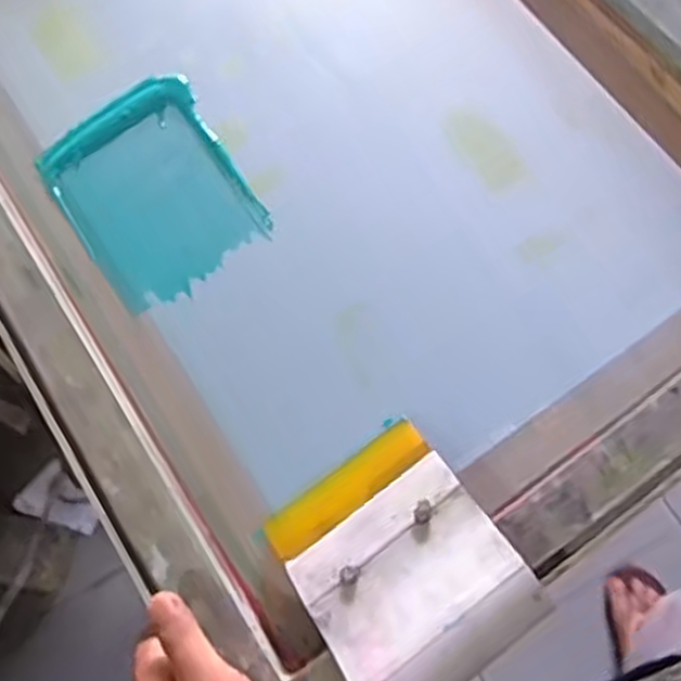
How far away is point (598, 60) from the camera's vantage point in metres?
0.544

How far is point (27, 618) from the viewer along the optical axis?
149.9 cm

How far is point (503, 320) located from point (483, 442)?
74mm

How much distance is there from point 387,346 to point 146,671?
0.212m

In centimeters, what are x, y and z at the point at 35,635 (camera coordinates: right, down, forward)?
(-49.7, 47.2, 150.1)

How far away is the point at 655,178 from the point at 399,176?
160 millimetres

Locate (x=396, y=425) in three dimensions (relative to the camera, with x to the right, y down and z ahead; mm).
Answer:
(32, 46, 500)

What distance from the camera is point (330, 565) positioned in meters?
0.466

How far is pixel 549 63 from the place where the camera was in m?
0.550

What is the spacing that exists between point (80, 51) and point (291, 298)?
245mm

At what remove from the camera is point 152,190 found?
563mm

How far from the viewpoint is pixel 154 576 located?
485 mm

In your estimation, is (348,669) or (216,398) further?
(216,398)

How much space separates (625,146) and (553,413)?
0.175 metres

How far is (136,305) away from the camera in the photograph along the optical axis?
0.545m

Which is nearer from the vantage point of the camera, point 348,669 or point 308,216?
point 348,669

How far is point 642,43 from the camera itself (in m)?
0.532

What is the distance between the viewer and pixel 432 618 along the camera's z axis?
43.7cm

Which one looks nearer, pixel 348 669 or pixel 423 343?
pixel 348 669

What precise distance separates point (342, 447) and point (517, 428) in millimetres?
101

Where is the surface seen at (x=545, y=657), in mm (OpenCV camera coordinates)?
(321, 481, 1414)
